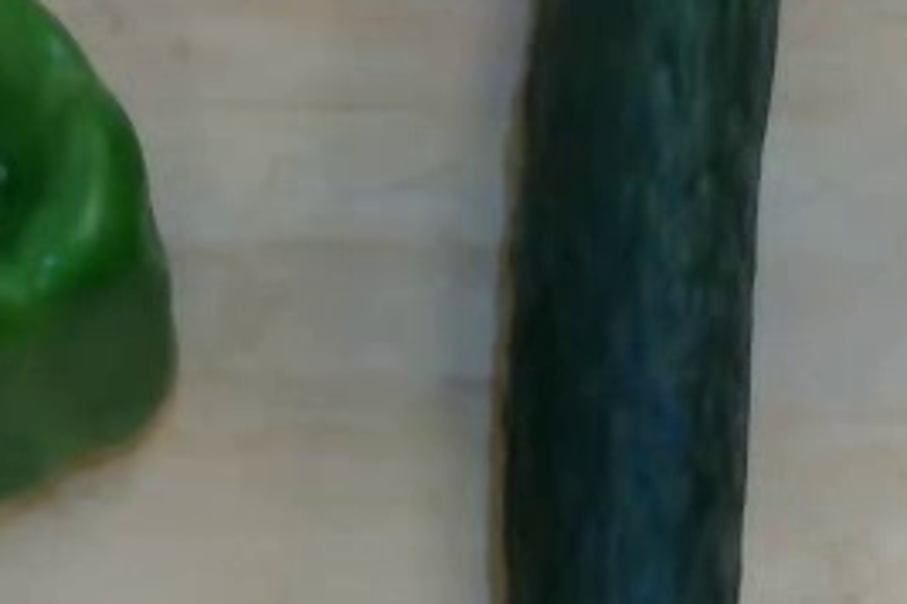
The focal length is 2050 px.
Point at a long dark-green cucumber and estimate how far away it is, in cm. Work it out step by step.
Position in the image: (633, 473)
Edges: (496, 438), (744, 448)
Size in the image = √((744 − 496)² + (448 − 438)²) = 248 px
True size ≈ 3.8 cm
Distance = focal length × true size ÷ size in the image = 2050 × 3.8 ÷ 248 = 31.4 cm
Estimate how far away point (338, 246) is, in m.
0.355
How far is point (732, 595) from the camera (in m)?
0.308
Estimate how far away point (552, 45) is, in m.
0.330
